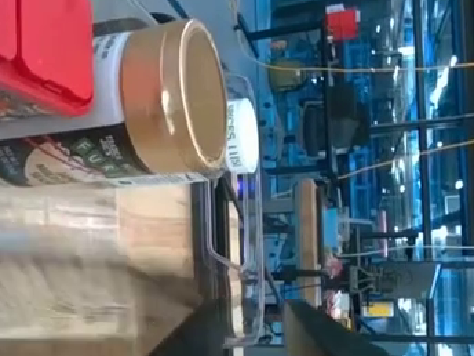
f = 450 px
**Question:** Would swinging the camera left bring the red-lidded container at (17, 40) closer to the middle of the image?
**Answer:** yes

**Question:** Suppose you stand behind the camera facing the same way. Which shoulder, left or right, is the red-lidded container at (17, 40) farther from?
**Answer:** right

